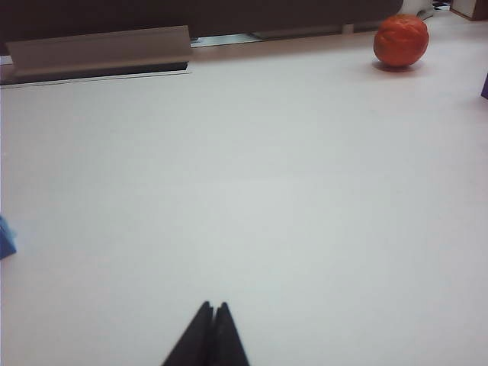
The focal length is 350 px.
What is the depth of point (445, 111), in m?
0.426
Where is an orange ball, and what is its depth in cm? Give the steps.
Position in the image: (400, 41)
Opposite edges: (374, 40), (428, 40)
Span in the image = 428 - 374 = 54 px
True span ≈ 7.6 cm
Depth = focal length * true span / span in the image = 350 * 7.6 / 54 = 49.3 cm
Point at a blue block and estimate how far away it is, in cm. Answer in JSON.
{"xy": [5, 238], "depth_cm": 28.4}
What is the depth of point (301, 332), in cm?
21.7
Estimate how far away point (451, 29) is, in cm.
68.6
